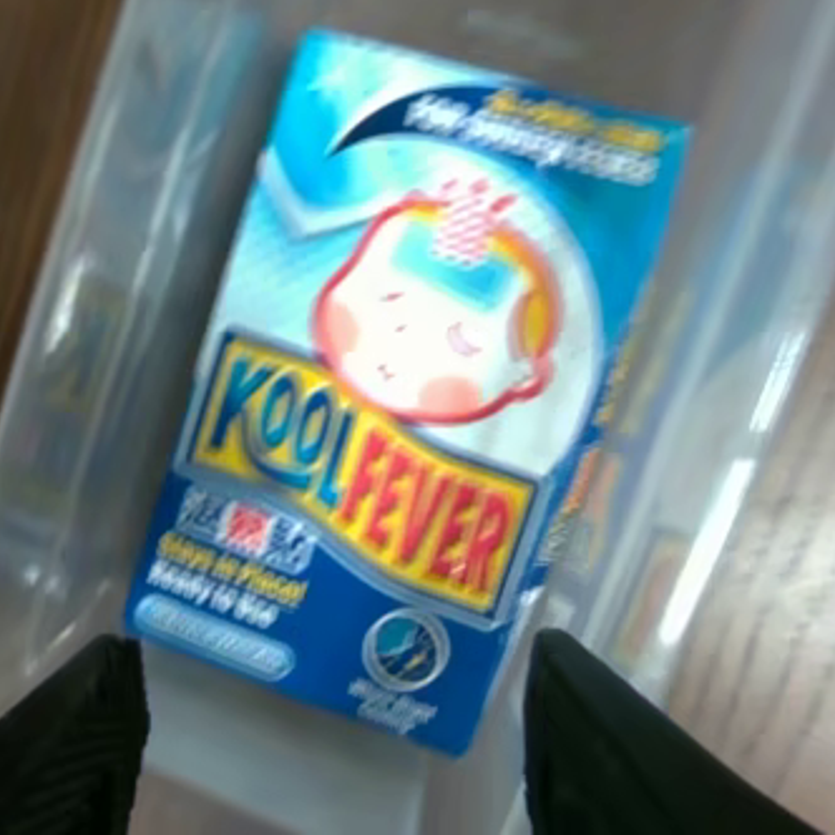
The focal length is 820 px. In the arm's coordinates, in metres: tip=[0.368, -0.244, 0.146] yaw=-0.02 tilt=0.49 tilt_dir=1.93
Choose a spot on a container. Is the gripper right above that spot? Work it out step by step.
Container: at (44, 509)
Where the gripper would land: (396, 510)
Offset right in the image ≈ -0.118 m
Offset up in the image ≈ -0.009 m
Image right, in the arm's axes = (cos(yaw), sin(yaw)) = (cos(-0.02), sin(-0.02)) = (1.000, -0.020)
Image up, in the arm's axes = (-sin(yaw), cos(yaw)) = (0.020, 1.000)
Move = offset right × image right + offset up × image up = -0.118 × (1.000, -0.020) + (-0.009) × (0.020, 1.000) = (-0.118, -0.007) m
Goal = tip + move = (0.368, -0.244) + (-0.118, -0.007) = (0.250, -0.251) m
Distance to move = √((-0.118)² + (-0.007)²) = 0.118 m
Lined up (within 0.02 m)? 0.118 ≥ 0.02, so no
